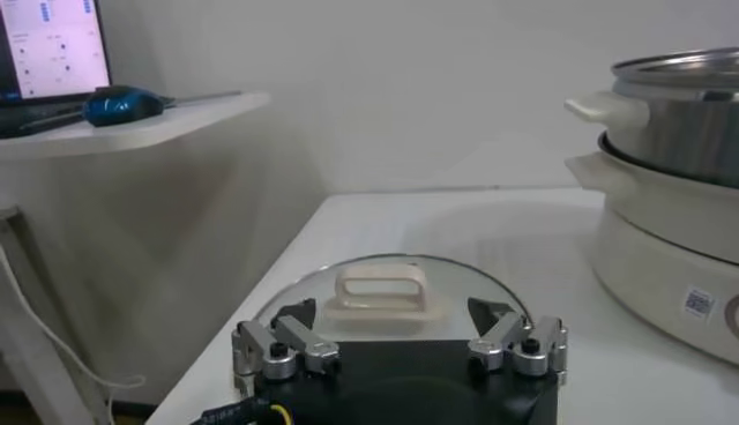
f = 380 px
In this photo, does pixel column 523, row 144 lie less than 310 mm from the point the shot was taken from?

no

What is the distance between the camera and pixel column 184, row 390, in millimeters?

326 mm

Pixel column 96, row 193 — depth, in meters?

0.851 m

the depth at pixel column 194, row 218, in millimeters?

835 mm

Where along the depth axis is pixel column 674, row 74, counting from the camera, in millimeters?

269 mm

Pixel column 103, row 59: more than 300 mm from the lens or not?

yes

